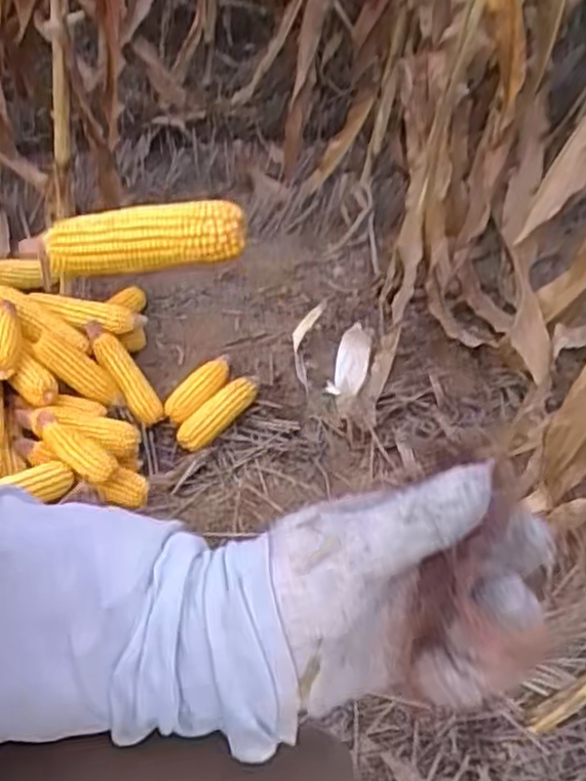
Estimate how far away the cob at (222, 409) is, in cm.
126.0
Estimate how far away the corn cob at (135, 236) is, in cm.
67.7
